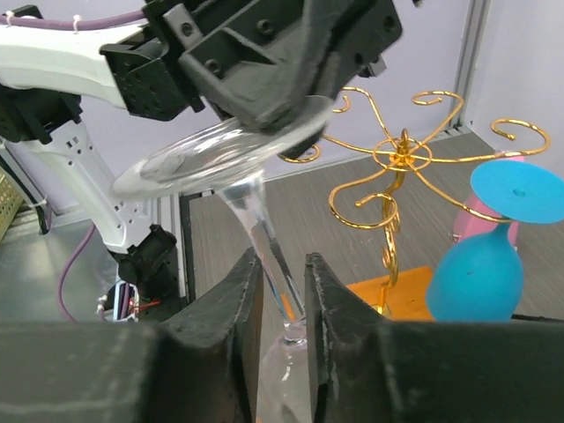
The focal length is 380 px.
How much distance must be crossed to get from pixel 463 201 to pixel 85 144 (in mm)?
672

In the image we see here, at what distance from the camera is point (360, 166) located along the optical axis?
875 millimetres

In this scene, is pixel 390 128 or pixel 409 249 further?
pixel 390 128

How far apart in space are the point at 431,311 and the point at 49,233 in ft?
2.67

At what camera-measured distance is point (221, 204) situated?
0.84 meters

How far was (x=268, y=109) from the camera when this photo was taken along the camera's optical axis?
0.390 ft

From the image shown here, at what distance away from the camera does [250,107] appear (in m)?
0.13

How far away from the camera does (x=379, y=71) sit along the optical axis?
8.06 inches

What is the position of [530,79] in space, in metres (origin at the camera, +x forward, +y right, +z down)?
(0.730, 0.490, -0.259)

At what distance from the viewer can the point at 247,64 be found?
0.16 meters

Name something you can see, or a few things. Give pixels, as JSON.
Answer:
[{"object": "stem", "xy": [274, 256]}, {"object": "gold wire rack", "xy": [397, 162]}, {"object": "blue glass", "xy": [477, 274]}]

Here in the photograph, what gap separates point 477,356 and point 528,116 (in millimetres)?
896

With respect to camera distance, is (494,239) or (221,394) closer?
(221,394)

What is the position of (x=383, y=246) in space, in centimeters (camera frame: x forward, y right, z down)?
(70.0, 18.9, 6.5)

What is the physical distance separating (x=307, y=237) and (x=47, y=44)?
51.8 cm

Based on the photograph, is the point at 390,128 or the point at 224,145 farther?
the point at 390,128

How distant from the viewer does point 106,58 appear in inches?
11.89

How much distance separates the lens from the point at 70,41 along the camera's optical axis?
0.33 meters
